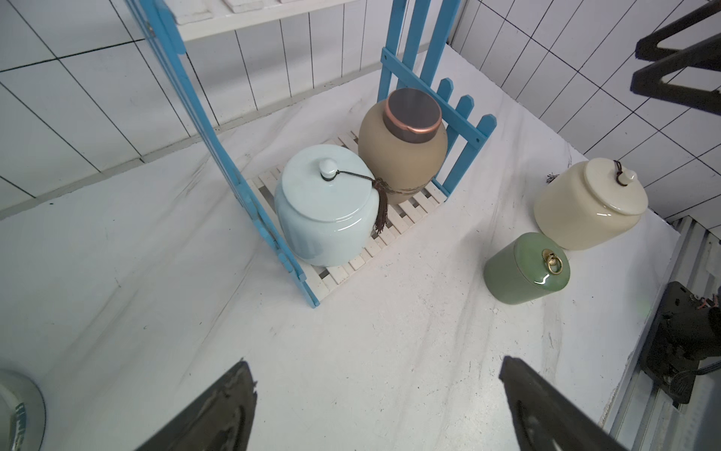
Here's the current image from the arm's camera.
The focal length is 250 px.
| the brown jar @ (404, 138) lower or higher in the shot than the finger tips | higher |
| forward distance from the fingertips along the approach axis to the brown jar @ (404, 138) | 10 inches |
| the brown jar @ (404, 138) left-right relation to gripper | right |
